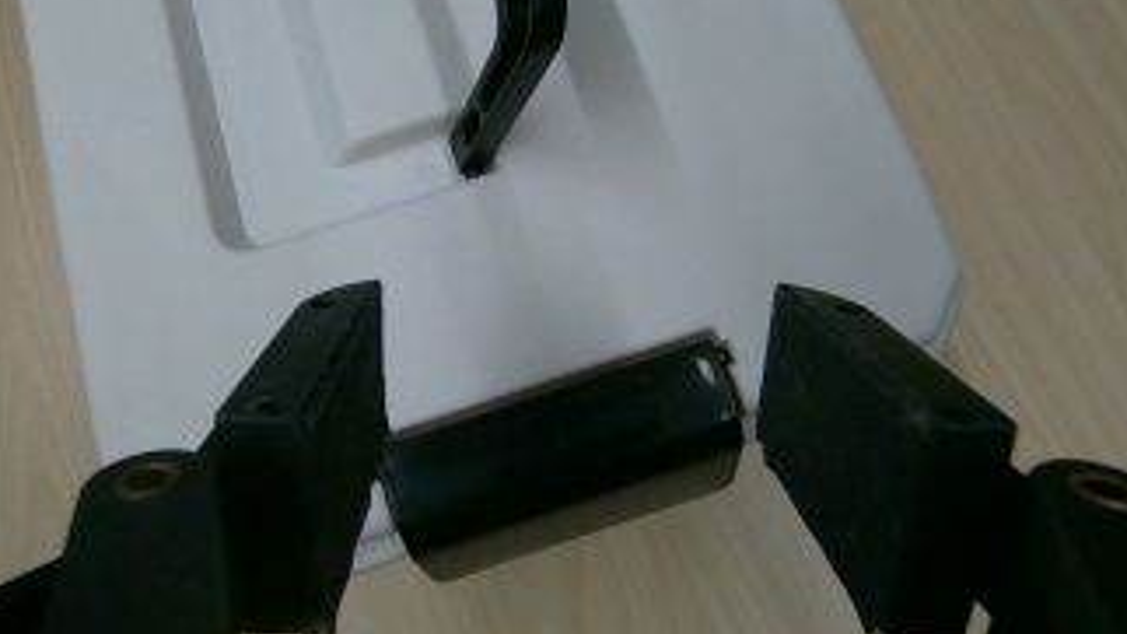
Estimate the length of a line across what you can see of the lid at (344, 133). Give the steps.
True size ~ 17.5 cm
Opposite edges: (49, 161), (875, 85)
Size in pixels = sqrt((875 - 49)**2 + (161 - 85)**2) = 829 px
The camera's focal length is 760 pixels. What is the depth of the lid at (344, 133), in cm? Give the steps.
Depth = focal length * true size / size in pixels = 760 * 17.5 / 829 = 16.0 cm
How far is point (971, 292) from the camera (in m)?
0.292
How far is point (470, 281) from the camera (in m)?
0.151
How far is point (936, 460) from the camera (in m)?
0.069
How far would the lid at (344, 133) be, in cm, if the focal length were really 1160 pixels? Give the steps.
Depth = focal length * true size / size in pixels = 1160 * 17.5 / 829 = 24.5 cm
